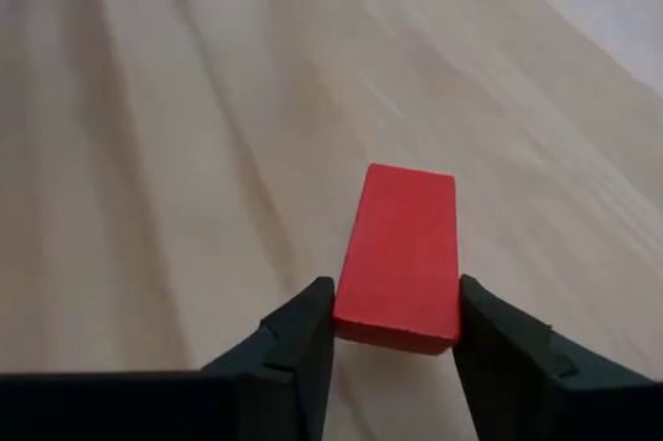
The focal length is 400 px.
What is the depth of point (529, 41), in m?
0.209
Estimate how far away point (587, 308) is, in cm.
14.0
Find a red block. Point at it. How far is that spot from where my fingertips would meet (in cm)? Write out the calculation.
Where the fingertips would meet: pixel (398, 290), depth ~ 10.9 cm
Red block: pixel (397, 294), depth ~ 9.7 cm
Ahead = object depth - fingertip depth = 9.7 - 10.9 = -1.2 cm
Right of the fingertips ~ -0.1 cm
Down from the fingertips ~ -0.1 cm
Straight-line distance = sqrt(ahead**2 + right**2 + down**2) = sqrt((-1.2)**2 + (-0.1)**2 + (-0.1)**2) = 1.2 cm
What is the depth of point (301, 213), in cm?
16.3
